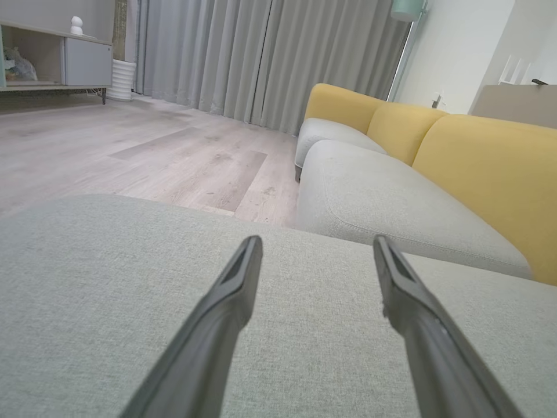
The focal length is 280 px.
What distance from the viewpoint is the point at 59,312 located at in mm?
217

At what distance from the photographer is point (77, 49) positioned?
2141 millimetres

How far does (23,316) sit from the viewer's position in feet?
0.686

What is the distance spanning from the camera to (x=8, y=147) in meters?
1.379

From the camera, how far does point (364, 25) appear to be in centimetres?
311.8

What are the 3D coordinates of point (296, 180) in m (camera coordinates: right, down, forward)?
(0.124, -0.188, 1.900)

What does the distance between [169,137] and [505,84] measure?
2118 mm

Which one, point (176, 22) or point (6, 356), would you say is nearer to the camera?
point (6, 356)

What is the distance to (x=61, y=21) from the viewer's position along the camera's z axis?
2350 mm

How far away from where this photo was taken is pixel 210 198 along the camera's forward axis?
4.433ft

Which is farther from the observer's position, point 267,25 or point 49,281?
point 267,25

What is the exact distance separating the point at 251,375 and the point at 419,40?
3.461 metres

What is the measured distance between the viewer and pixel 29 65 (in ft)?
6.591

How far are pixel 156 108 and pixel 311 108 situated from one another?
154.5 cm

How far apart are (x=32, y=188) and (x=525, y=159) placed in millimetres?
1672

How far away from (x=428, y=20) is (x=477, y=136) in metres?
2.294

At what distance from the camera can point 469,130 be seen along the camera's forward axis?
1.128 meters

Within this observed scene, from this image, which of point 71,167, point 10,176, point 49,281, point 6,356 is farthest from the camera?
point 71,167

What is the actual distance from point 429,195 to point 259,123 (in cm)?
303.0

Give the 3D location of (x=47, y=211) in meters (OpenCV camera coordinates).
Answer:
(-0.267, 0.003, 0.356)

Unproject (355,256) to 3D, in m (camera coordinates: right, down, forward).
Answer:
(0.105, 0.066, 0.378)

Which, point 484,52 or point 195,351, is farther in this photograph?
point 484,52

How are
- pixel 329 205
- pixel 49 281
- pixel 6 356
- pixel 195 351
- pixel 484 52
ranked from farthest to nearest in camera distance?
1. pixel 484 52
2. pixel 329 205
3. pixel 49 281
4. pixel 6 356
5. pixel 195 351
